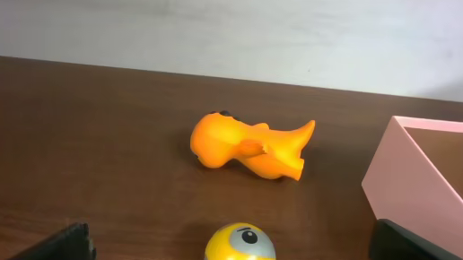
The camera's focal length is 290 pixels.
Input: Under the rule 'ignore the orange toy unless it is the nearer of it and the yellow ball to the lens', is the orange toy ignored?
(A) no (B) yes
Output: B
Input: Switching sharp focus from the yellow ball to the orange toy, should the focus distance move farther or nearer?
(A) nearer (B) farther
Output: B
